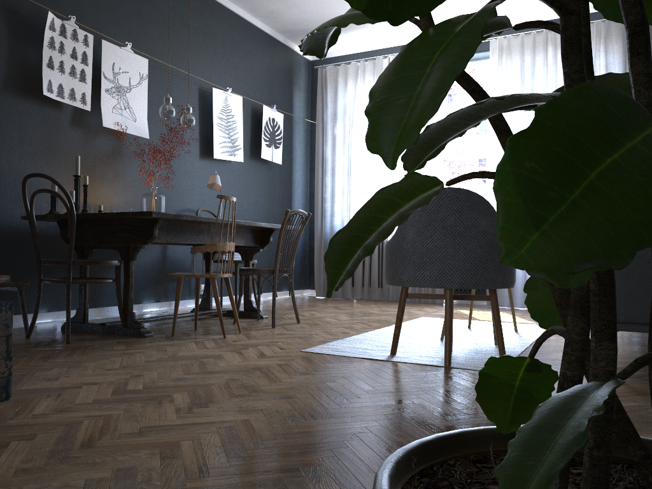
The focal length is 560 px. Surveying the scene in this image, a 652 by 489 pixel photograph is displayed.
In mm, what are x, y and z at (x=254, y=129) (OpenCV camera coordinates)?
(-765, -1324, 6032)

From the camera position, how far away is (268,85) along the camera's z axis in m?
6.26

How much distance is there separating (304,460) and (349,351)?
1553 millimetres

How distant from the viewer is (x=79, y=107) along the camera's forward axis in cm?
411

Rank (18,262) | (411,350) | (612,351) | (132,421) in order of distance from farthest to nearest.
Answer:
(18,262) → (411,350) → (132,421) → (612,351)

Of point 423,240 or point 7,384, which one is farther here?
point 423,240

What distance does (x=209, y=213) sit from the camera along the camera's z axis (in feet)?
17.7

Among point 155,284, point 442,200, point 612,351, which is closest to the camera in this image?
point 612,351

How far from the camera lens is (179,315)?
13.2 ft

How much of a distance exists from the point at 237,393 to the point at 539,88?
4883 millimetres

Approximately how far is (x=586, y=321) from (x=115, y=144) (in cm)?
444

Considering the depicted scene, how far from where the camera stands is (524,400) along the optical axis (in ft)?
1.98

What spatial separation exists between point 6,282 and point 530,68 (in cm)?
502

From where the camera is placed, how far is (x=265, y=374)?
234 centimetres

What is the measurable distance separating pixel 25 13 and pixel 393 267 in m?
3.01

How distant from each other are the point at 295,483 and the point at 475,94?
0.95 metres

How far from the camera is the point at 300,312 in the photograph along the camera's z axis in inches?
195

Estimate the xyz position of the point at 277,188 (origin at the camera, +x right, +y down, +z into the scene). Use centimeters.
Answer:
(-56, -75, 644)

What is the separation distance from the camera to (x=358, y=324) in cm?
413

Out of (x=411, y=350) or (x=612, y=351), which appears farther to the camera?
(x=411, y=350)

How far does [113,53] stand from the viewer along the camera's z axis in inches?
167

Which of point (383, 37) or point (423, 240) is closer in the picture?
point (423, 240)

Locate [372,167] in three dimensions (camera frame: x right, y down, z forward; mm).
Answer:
(541, -998, 6523)
